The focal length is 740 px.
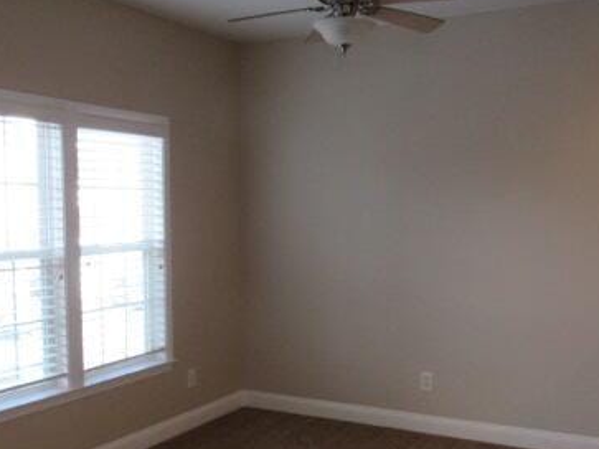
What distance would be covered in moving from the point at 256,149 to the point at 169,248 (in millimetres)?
1070

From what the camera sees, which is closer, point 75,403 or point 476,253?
point 75,403

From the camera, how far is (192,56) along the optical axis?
4.73 metres

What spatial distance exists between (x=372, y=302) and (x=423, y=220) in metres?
0.63

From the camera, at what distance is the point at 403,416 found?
472 cm

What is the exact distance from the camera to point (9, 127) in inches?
134

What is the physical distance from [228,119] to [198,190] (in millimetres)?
615

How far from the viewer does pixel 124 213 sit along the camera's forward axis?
13.7 feet

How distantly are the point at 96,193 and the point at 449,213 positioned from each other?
210cm

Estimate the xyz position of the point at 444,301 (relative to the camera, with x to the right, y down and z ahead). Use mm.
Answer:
(894, 480, 4596)

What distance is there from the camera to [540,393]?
435 centimetres

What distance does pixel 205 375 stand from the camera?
487 cm

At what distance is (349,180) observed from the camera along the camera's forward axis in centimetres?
486

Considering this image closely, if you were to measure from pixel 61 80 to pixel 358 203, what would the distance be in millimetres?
2033

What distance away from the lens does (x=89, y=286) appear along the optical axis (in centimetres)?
392

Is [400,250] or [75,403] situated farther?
[400,250]

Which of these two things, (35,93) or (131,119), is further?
(131,119)

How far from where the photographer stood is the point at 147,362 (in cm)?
439

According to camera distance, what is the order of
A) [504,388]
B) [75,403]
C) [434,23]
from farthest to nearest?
[504,388], [75,403], [434,23]

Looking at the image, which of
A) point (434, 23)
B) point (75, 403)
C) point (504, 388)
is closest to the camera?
point (434, 23)

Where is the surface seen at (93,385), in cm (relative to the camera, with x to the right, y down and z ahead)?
(-112, 87, 388)

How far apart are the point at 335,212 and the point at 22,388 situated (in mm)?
2305

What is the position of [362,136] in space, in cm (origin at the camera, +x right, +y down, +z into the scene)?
(40, -56, 481)
